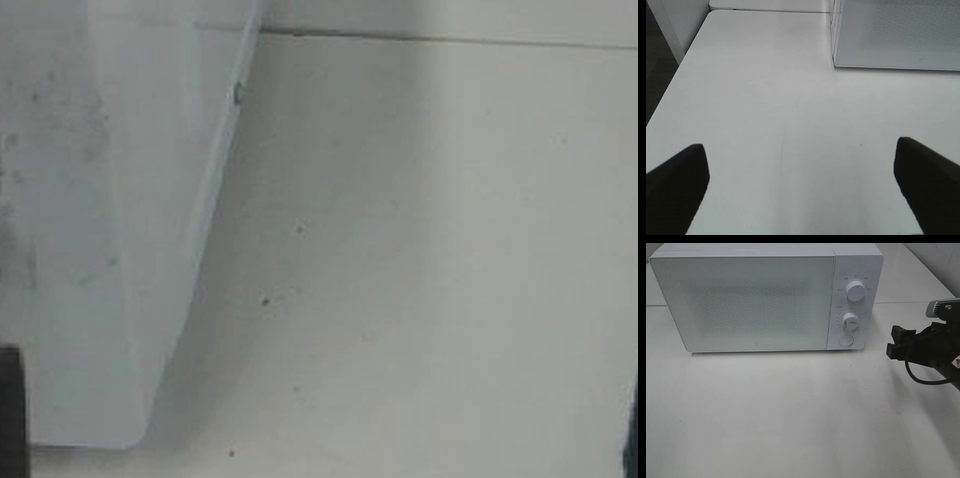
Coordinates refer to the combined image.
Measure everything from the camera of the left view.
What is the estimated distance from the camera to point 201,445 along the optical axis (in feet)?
0.99

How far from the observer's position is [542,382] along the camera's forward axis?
0.32 meters

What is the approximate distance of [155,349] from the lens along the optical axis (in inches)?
10.95

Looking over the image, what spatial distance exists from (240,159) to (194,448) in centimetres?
13.7

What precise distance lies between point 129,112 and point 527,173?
0.21 metres

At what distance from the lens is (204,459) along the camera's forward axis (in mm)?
297

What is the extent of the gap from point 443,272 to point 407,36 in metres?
0.16

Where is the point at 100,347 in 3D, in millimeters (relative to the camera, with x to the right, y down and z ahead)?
(-51, 25, 254)

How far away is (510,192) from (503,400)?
0.10m

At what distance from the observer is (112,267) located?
0.24m

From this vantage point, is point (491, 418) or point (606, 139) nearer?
point (491, 418)

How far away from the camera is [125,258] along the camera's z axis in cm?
24.0

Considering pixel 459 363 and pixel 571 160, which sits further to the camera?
pixel 571 160

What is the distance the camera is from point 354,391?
0.32m

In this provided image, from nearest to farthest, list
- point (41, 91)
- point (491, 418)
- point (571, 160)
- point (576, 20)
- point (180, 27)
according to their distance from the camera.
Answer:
point (41, 91)
point (180, 27)
point (491, 418)
point (571, 160)
point (576, 20)

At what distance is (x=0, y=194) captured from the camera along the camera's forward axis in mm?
225

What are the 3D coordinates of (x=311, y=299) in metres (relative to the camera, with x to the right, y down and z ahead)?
(-0.002, 0.019, 0.347)

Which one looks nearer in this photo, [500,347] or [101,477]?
[101,477]

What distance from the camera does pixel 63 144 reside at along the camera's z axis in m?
0.22

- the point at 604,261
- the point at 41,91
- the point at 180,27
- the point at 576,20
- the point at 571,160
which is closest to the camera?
the point at 41,91

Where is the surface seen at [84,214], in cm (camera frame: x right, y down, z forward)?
(-5.0, -0.5, 22.8)

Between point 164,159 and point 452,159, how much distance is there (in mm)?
167
